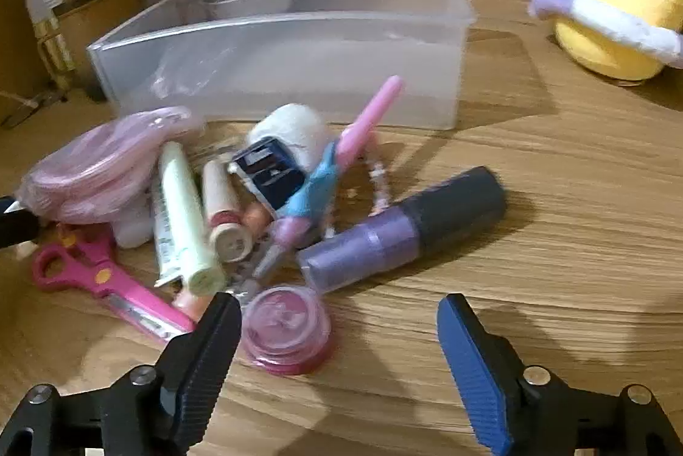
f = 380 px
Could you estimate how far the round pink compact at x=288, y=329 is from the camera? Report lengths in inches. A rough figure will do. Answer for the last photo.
5 in.
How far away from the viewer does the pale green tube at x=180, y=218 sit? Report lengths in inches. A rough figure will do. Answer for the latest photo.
6 in.
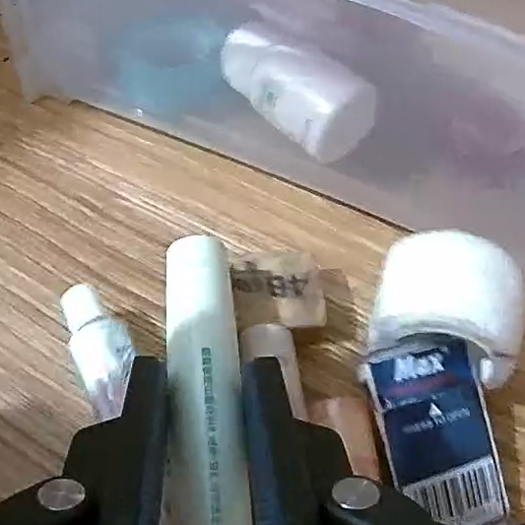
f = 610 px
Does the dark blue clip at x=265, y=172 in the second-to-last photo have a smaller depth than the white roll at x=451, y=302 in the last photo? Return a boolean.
False
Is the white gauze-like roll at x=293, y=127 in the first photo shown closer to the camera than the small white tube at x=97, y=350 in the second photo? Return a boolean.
False
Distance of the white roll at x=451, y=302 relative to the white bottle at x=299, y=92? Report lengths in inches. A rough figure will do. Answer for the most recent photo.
3 in.
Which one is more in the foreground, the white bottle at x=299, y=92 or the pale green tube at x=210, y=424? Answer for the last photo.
The pale green tube.
